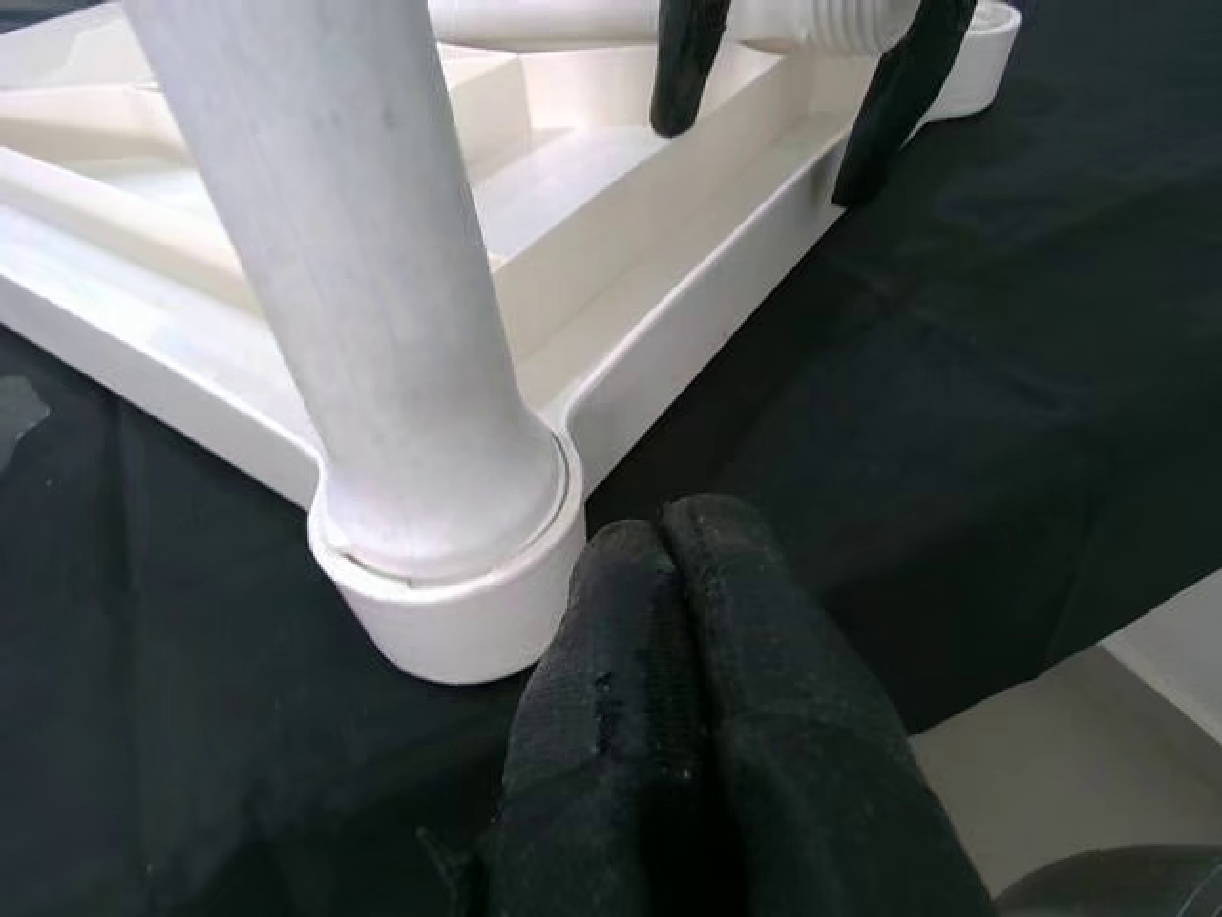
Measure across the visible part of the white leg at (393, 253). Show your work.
Actual size ≈ 3.5 cm
Endpoints: (262, 303), (476, 223)
Apparent size = √((476 - 262)² + (303 - 223)²) = 228 px
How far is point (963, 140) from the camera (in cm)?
34.4
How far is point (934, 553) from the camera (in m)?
0.198
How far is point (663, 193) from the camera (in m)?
0.258
